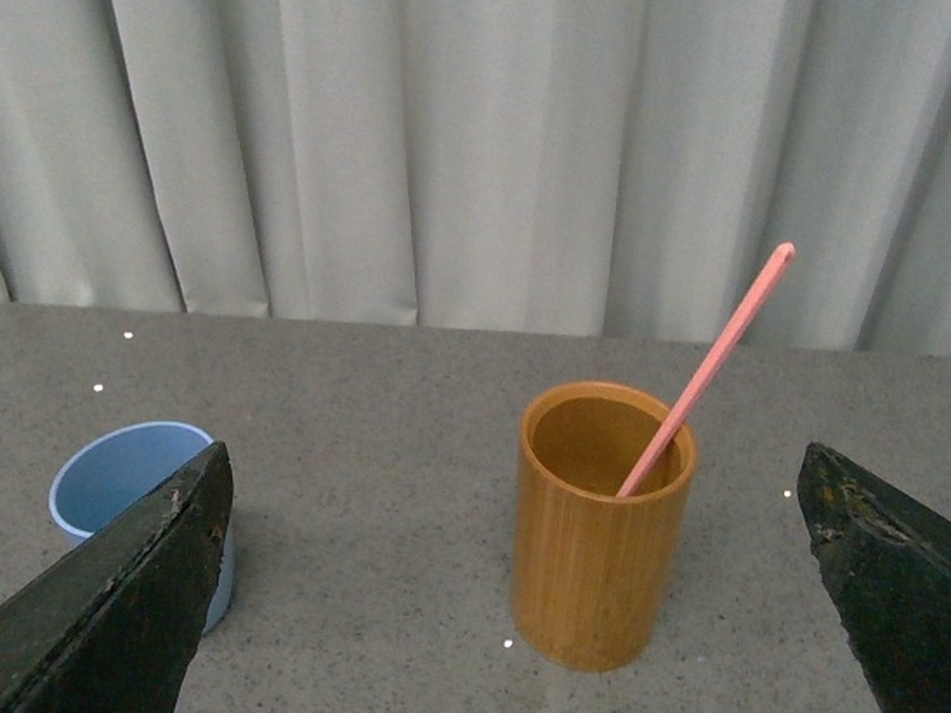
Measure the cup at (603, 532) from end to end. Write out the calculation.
Physical size ~ 14.9 cm
Edges: (597, 671), (611, 383)
Size in the image = sqrt((611 - 597)**2 + (671 - 383)**2) = 288 px
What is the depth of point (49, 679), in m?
0.061
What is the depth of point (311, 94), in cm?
52.1
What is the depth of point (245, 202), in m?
0.603
